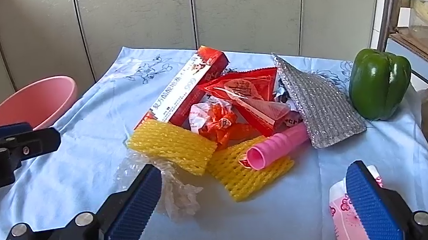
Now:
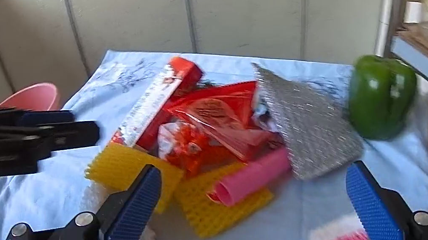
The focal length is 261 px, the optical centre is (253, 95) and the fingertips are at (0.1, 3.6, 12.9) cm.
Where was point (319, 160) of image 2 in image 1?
[332, 133]
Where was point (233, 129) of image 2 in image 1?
[260, 105]
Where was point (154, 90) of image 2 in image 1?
[185, 75]
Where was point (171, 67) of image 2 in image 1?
[199, 56]
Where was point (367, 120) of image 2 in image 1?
[368, 103]
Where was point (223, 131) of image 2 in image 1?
[253, 105]
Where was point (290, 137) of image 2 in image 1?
[306, 113]
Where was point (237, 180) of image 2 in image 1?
[267, 146]
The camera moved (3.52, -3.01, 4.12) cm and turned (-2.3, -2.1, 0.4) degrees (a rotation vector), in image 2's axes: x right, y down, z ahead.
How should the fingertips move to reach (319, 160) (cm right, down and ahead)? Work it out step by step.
Same point in image 1: (332, 133)
Lens distortion: small
With the camera's turn undone = (332, 133) rotated by (2.3, 2.1, -0.4) degrees = (342, 122)
Shift in y = 122 - 160 = -38 px
Pixels from centre = 122 - 95 = 27 px
Depth = (focal length * move down - pixels from centre * move ahead) / shift = (261 * (-3.01) - 27 * 4.12) / (-38) = (-785.61 - 111.24) / (-38) = -896.85 / (-38) = 23.6 cm
Right of the camera ≈ 6.2 cm
Down from the camera ≈ 6.2 cm
Offset = (right, down, depth) - fingertips = (6.2, 6.2, 23.6) - (0.1, 3.6, 12.9) = (6.1, 2.6, 10.7) cm
Between the fingers? no
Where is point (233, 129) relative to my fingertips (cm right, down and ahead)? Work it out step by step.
Same point in image 1: (260, 105)
Lens distortion: small
With the camera's turn undone = (260, 105) rotated by (2.3, 2.1, -0.4) degrees = (270, 94)
Shift in x = 270 - 233 = 37 px
Pixels from centre = 270 - 253 = 17 px
Depth = (focal length * move right - pixels from centre * move ahead) / shift = (261 * 3.52 - 17 * 4.12) / 37 = (918.72 - 70.04) / 37 = 848.68 / 37 = 22.9 cm
Right of the camera = (x - centre x) * depth / focal length = (233 - 253) * 22.9 / 261 = -1.8 cm
Down from the camera = (y - centre y) * depth / focal length = (129 - 95) * 22.9 / 261 = 3.0 cm
Offset = (right, down, depth) - fingertips = (-1.8, 3.0, 22.9) - (0.1, 3.6, 12.9) = (-1.9, -0.6, 10.0) cm
Between the fingers? no
